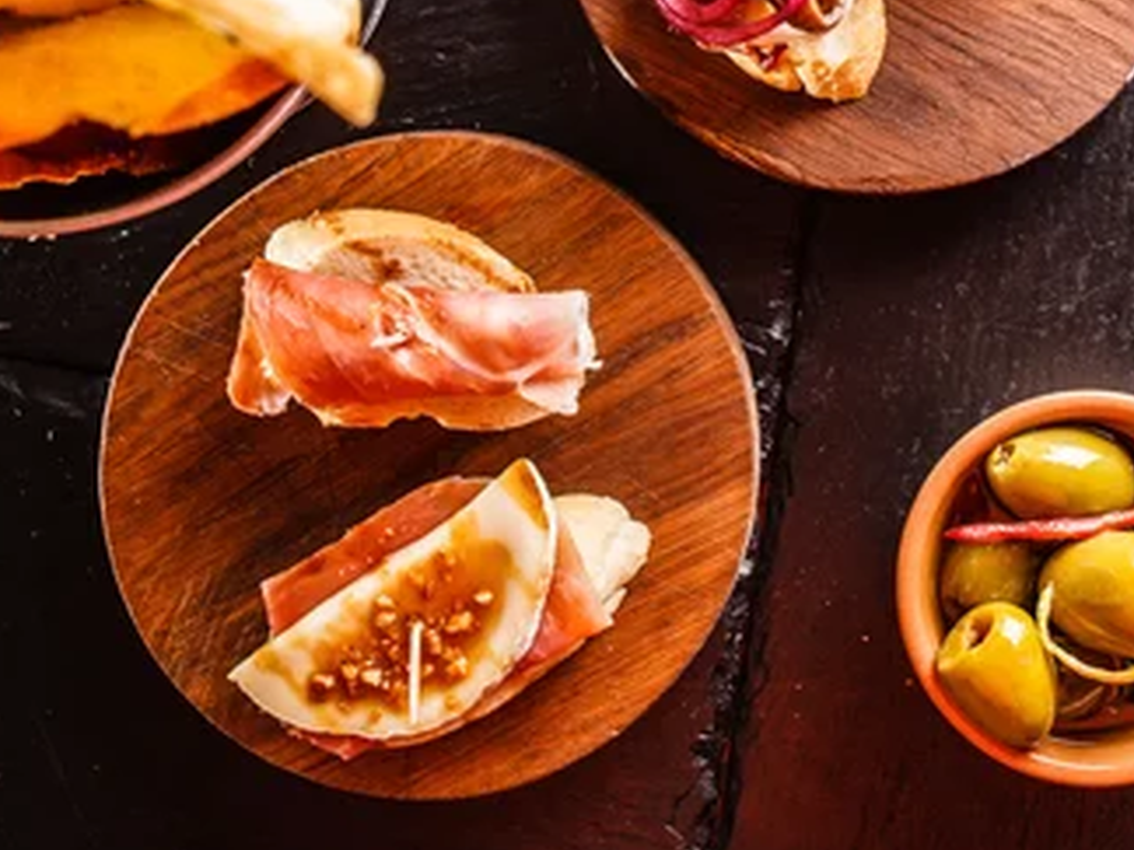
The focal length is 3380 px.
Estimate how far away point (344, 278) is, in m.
0.714
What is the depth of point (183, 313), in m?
0.730
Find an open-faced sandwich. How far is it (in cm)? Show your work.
Location: (439, 610)
Endpoints: (250, 697), (638, 522)
Span in the image = √((638 - 250)² + (697 - 522)²) = 426 px
Actual span ≈ 8.9 cm
Depth = focal length × actual span / span in the image = 3380 × 8.9 / 426 = 70.6 cm
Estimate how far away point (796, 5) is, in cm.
69.6
